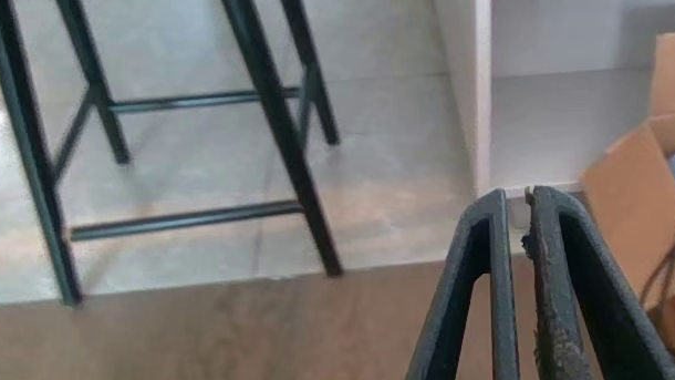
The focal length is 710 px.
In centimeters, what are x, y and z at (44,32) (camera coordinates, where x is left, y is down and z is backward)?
(70.8, -38.5, -196.1)

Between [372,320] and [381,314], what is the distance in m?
0.016

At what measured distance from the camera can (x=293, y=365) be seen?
3.255ft

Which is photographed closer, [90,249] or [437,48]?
[90,249]

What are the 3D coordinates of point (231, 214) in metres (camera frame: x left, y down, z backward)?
(0.143, 0.036, -1.062)

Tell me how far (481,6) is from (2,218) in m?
0.927

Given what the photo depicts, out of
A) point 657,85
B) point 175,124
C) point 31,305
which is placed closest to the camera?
point 657,85

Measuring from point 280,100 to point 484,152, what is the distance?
0.283 metres

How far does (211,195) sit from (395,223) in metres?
0.340

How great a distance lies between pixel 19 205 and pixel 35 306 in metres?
0.278

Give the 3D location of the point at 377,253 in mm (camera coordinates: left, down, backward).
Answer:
(-68, 101, -1141)

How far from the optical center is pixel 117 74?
1.731 metres

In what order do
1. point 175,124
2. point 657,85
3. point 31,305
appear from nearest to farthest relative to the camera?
point 657,85
point 31,305
point 175,124

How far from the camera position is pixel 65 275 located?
1.115 m

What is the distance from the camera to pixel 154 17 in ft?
6.460

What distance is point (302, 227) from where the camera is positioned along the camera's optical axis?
1.217 metres

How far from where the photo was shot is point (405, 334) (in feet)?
3.300

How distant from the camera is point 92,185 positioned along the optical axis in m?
1.394

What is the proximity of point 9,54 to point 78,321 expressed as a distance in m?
0.395

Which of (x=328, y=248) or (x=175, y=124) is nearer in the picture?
(x=328, y=248)

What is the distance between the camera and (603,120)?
1.132 metres

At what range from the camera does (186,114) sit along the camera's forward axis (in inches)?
61.31

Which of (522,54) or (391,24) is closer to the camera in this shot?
(522,54)
